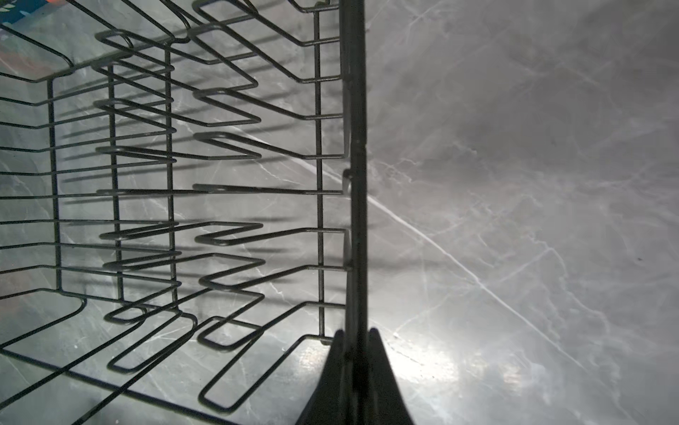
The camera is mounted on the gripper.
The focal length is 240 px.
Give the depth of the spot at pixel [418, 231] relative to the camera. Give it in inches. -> 7.2 inches
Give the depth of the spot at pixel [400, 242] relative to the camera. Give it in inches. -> 7.3 inches
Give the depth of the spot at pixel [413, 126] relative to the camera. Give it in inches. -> 7.1 inches
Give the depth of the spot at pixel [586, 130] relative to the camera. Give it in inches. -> 6.0 inches
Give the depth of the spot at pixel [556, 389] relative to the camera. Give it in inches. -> 6.3 inches
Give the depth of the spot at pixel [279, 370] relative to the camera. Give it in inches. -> 8.6 inches
